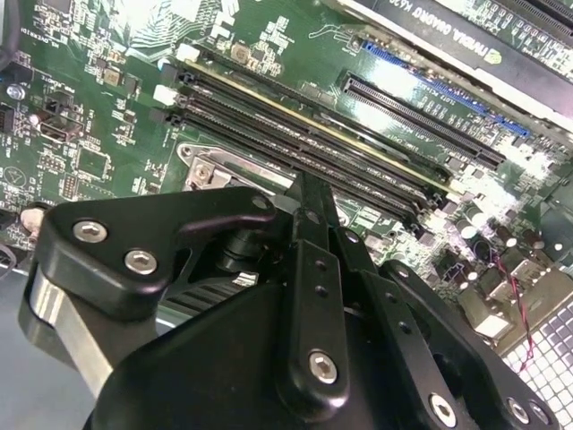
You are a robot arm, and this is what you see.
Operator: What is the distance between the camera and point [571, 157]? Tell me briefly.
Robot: 185 millimetres, roughly.
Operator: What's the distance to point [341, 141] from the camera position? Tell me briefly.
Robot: About 182 millimetres.
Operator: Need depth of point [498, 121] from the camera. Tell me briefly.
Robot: Approximately 176 millimetres.
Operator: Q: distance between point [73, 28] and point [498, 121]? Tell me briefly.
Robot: Best guess: 210 millimetres.
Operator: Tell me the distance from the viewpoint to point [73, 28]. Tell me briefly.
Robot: Its depth is about 164 millimetres.
